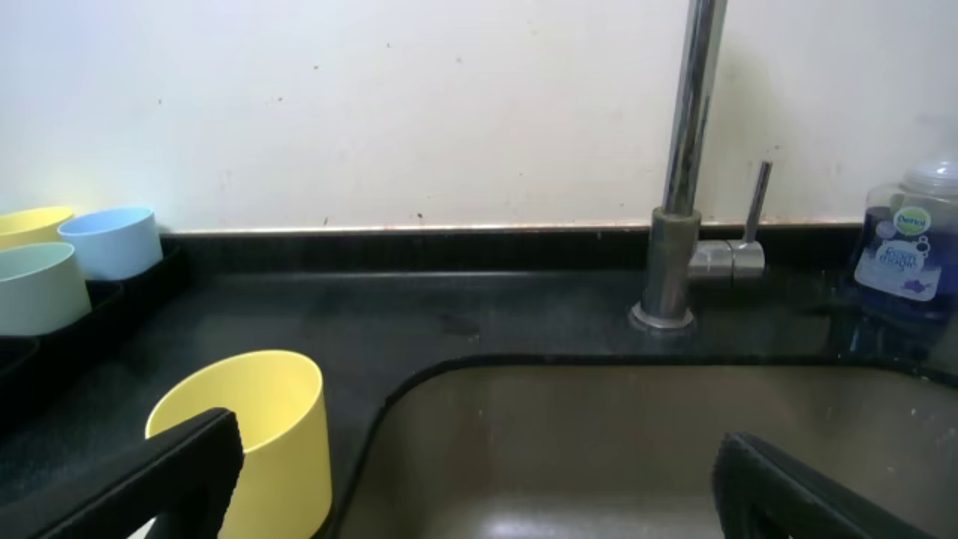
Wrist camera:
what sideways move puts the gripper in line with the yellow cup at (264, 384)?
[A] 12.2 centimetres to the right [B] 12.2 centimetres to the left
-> B
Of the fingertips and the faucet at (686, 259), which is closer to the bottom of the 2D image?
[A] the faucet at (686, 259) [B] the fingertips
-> B
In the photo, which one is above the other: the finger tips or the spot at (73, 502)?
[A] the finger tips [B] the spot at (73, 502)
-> A
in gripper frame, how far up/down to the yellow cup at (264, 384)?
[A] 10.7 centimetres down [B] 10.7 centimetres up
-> A
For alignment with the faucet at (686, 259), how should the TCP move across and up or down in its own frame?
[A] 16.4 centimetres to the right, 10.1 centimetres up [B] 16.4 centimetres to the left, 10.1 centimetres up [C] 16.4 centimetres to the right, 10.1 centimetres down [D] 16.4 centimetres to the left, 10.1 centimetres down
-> C
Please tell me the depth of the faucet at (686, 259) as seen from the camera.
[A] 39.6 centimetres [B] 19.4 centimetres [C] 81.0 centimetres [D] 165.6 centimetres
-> A
